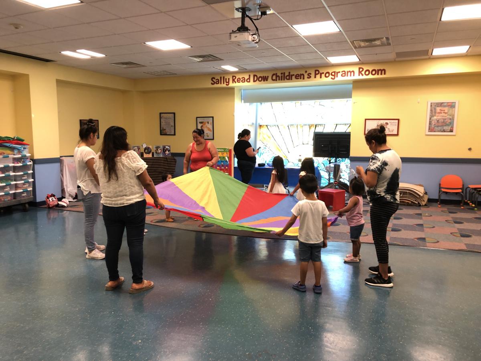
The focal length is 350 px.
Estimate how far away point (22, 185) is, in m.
6.672
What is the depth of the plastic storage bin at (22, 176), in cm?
666.0
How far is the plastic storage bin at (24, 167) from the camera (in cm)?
668.4
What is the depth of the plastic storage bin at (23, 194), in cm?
662.5
